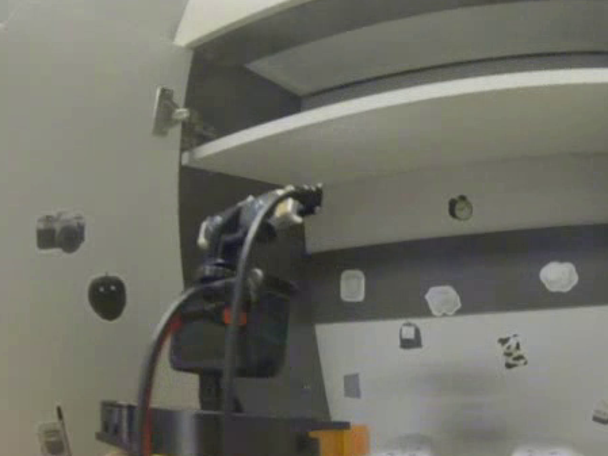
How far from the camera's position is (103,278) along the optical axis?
360 millimetres

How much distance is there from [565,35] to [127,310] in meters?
0.640

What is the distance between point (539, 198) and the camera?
0.536m

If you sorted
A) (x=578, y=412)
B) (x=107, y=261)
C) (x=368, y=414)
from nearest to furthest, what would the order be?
(x=107, y=261), (x=578, y=412), (x=368, y=414)

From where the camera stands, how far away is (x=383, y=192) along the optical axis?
2.141ft

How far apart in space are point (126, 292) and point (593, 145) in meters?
0.562

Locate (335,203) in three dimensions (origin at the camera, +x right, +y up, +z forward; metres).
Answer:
(0.048, 0.043, 0.688)

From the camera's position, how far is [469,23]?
482mm

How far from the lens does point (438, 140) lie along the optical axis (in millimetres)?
478

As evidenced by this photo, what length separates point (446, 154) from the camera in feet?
1.766

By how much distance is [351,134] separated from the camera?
45.2 cm

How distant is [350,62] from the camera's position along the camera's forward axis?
0.616m

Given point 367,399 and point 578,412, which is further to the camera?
point 367,399

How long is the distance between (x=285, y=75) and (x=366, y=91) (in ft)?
0.455

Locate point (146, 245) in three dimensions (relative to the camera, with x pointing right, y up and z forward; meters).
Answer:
(-0.157, -0.011, 0.412)

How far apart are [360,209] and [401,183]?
0.076 metres

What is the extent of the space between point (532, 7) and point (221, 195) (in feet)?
1.477

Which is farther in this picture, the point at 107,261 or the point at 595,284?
the point at 595,284

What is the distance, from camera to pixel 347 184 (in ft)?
2.242

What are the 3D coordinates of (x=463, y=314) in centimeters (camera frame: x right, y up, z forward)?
(22.2, -13.6, 56.4)

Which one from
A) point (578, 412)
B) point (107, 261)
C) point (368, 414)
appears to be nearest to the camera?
point (107, 261)

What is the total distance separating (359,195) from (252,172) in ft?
0.611

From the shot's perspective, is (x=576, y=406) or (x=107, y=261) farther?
(x=576, y=406)
